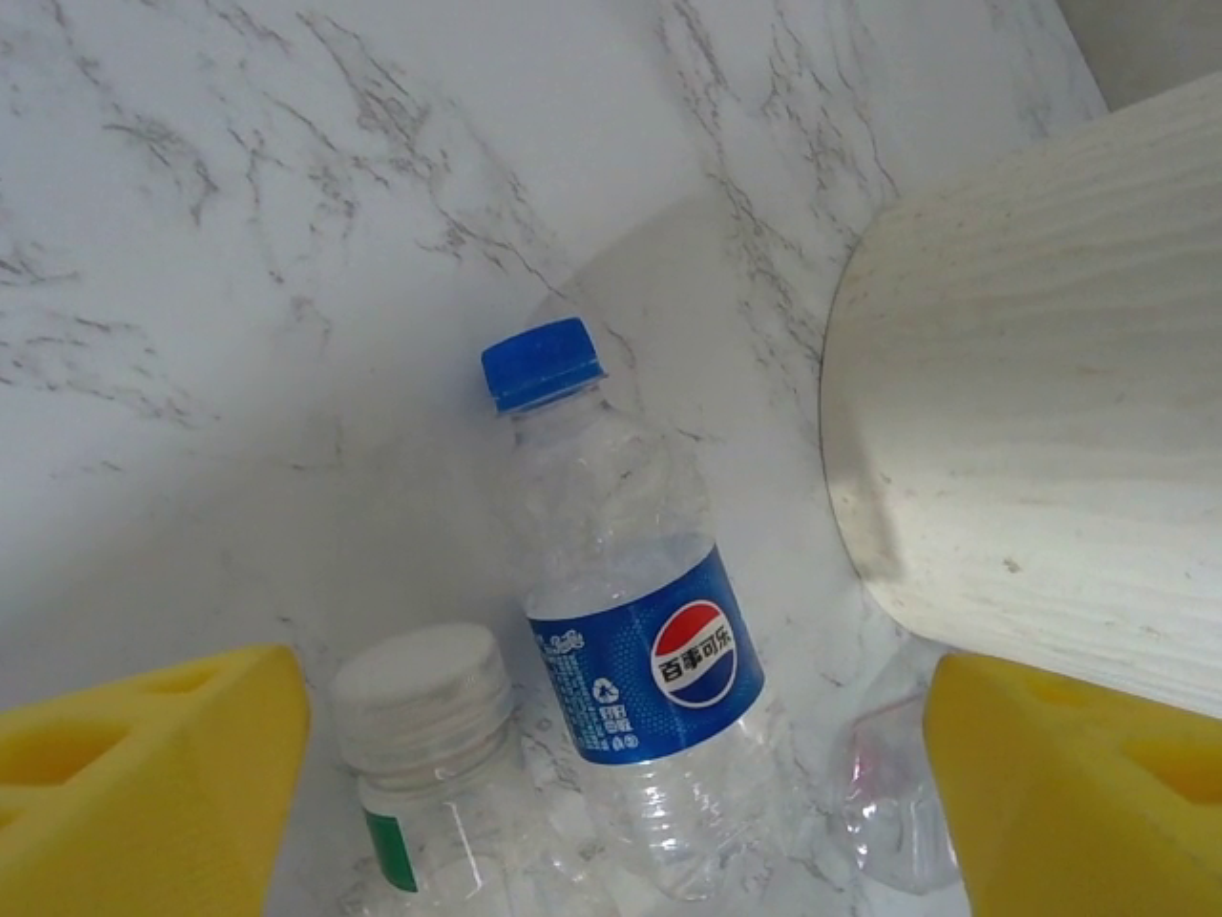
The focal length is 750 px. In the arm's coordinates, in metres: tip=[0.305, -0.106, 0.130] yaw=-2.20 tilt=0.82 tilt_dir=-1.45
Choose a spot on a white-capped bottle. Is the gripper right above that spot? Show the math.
White-capped bottle: at (428, 711)
Spot straight below the gripper: (327, 572)
Gap right in the image ≈ 0.009 m
Gap up in the image ≈ -0.026 m
Image right, in the arm's axes = (cos(yaw), sin(yaw)) = (cos(-2.20), sin(-2.20)) = (-0.589, -0.808)
Image up, in the arm's axes = (-sin(yaw), cos(yaw)) = (0.808, -0.589)
Move = gap right * image right + gap up * image up = 0.009 * (-0.589, -0.808) + (-0.026) * (0.808, -0.589) = (-0.026, 0.008) m
New position = tip + move = (0.305, -0.106) + (-0.026, 0.008) = (0.279, -0.098) m
Length of the move = sqrt((-0.026)^2 + 0.008^2) = 0.027 m
Lined up (within 0.02 m)? 0.027 >= 0.02, so no
